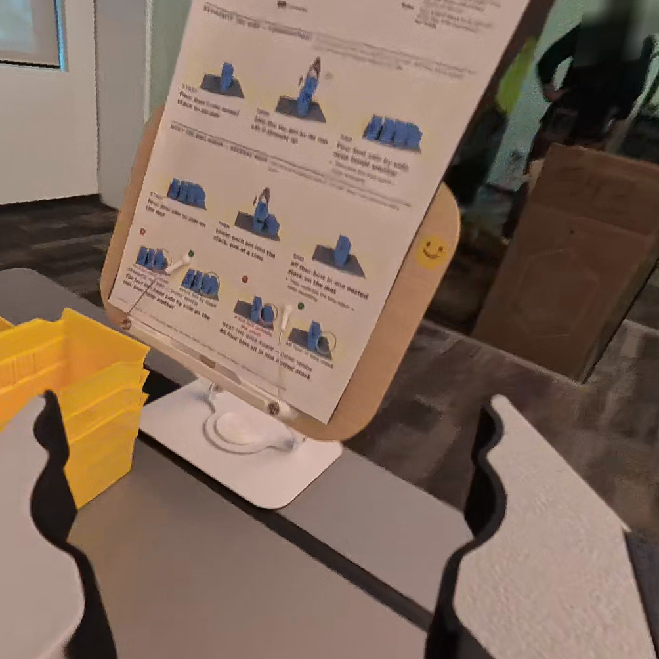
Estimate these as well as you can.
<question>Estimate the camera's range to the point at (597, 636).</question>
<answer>66 mm</answer>
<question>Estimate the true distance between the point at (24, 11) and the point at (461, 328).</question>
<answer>2871 mm</answer>
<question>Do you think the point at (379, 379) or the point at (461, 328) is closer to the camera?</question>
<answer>the point at (379, 379)</answer>
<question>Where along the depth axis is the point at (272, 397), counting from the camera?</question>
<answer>465 mm</answer>
